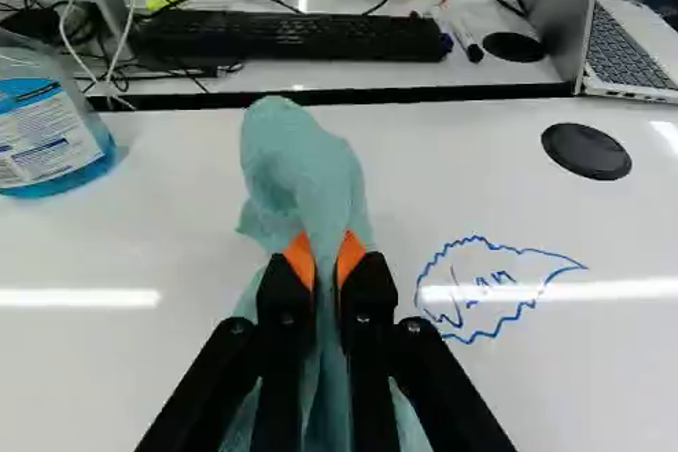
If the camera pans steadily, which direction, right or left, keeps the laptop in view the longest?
right
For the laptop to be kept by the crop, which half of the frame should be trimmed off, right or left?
left
